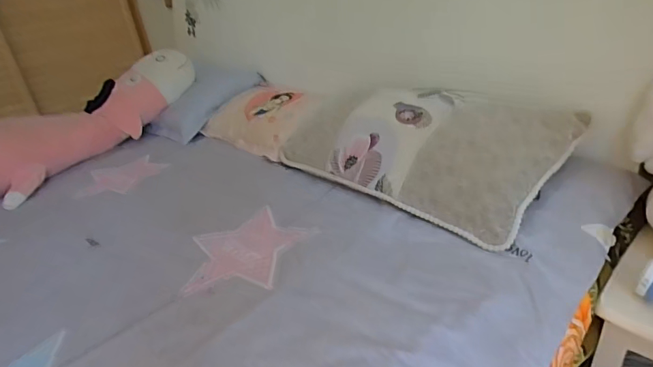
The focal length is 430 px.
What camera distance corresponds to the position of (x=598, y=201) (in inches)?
29.46

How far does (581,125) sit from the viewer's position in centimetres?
78.5

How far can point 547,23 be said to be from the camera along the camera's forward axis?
34.01 inches

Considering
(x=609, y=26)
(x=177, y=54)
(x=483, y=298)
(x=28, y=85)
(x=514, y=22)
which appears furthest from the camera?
(x=28, y=85)

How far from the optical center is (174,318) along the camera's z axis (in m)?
0.678

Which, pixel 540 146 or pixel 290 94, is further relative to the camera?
pixel 290 94

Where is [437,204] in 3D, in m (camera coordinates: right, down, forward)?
(0.195, 0.038, 0.763)

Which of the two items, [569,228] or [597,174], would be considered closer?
[569,228]

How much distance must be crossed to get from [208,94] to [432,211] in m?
0.877

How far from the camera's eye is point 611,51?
0.805 m

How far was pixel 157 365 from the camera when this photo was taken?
609 millimetres

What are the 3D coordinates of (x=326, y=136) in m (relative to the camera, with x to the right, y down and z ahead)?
(-0.001, -0.109, 0.996)

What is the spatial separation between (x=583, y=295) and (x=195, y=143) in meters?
1.034

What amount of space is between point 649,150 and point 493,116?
255 mm

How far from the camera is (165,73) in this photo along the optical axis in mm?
1373

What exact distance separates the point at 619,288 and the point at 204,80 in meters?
1.200

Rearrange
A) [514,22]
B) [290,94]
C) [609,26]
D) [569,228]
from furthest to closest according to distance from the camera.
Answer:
[290,94]
[514,22]
[609,26]
[569,228]

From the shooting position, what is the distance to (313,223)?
841 mm

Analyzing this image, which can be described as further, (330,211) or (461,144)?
(330,211)

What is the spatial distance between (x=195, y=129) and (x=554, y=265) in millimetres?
1040

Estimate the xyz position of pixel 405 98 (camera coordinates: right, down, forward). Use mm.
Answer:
(168, -181, 925)

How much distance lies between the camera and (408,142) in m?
0.841

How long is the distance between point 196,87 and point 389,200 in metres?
0.831
